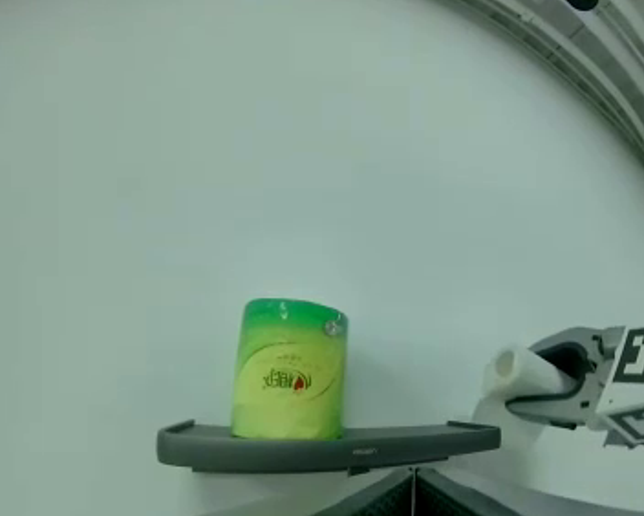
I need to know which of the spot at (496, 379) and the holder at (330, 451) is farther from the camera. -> The spot at (496, 379)
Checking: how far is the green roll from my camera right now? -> 18.8 centimeters
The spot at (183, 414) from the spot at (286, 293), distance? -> 15.7 centimeters
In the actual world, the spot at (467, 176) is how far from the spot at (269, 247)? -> 35.4 centimeters
